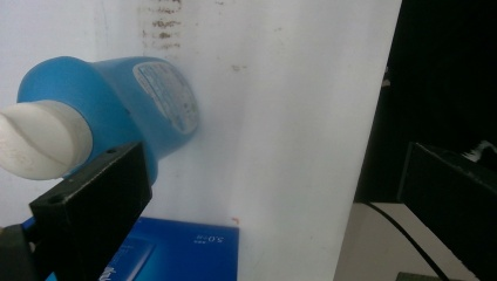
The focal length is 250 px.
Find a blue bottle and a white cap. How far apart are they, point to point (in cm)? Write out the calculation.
Blue bottle: pixel (94, 107), depth ≈ 11.9 cm
White cap: pixel (46, 132), depth ≈ 9.8 cm
Difference across the image ≈ 1.4 cm
Depth difference = 11.9 - 9.8 = 2.1 cm
Straight-line distance = sqrt(difference across the image^2 + depth difference^2) = sqrt(1.4^2 + 2.1^2) = 2.5 cm
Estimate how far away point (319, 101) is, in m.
0.284
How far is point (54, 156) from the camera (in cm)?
10.1
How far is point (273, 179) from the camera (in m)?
0.309
